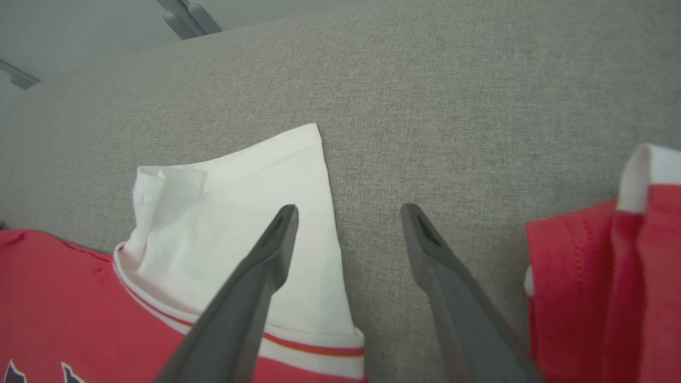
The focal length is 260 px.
Prompt: the depth at point (112, 94)?
[a] 26.0 cm
[b] 13.3 cm
Response: [a]

Prompt: What distance is point (150, 89) from the camera at?
[a] 24.0 cm
[b] 14.4 cm
[c] 5.2 cm
[d] 8.7 cm
Response: [a]

Prompt: What's the camera's distance to point (567, 218)?
[a] 8.6 cm
[b] 16.7 cm
Response: [a]

